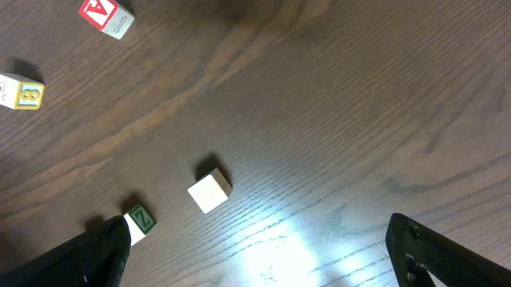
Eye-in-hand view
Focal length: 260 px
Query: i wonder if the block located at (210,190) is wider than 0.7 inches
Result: yep
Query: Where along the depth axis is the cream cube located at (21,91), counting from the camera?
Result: 10.3 inches
